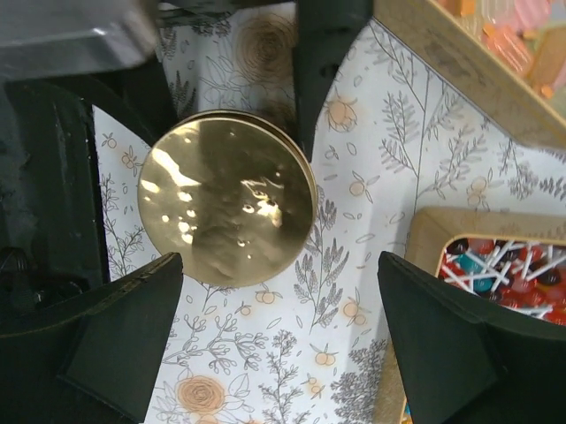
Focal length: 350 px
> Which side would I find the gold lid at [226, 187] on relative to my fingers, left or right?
left
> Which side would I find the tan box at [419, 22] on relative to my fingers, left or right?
right
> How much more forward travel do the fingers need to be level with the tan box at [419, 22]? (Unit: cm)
approximately 9.4 centimetres
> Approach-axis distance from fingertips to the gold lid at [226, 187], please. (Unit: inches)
approximately 1.1 inches
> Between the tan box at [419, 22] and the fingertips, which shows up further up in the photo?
the tan box at [419, 22]
